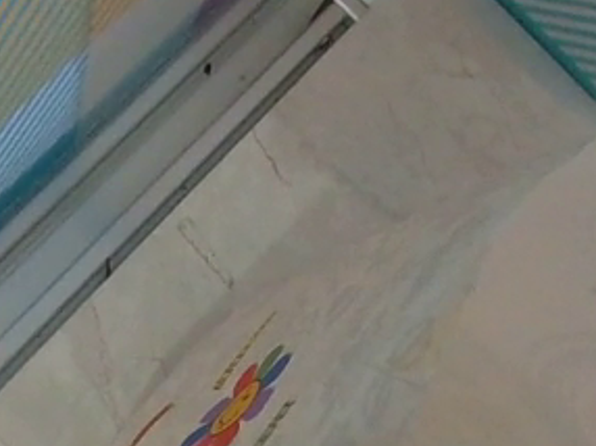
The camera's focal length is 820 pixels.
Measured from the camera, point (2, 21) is 0.203m away.
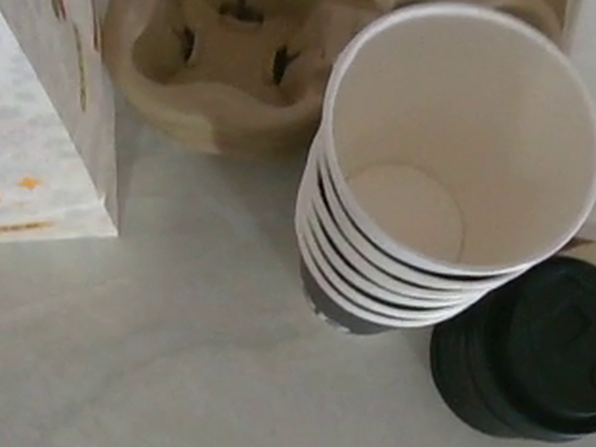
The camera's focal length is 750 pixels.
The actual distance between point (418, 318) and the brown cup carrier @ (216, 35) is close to 0.195m.
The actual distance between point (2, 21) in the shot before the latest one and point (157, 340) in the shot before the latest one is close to 0.183m.
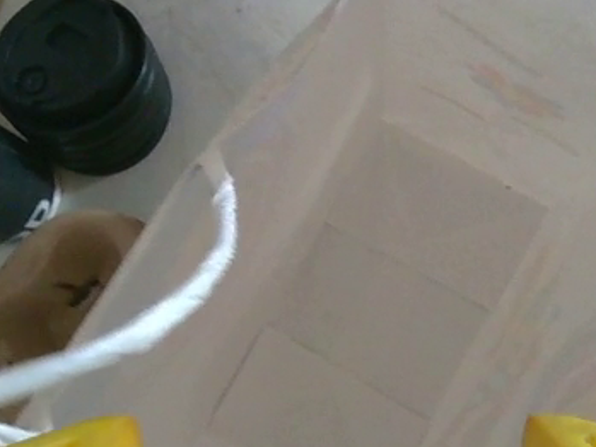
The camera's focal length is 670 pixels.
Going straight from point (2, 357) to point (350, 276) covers 0.191m.
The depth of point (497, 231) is 0.384m.
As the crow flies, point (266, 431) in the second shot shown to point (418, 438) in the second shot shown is 0.081m.
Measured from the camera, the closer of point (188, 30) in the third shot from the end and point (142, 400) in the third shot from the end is point (142, 400) in the third shot from the end.
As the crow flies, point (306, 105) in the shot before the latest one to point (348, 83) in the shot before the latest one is 0.111m.
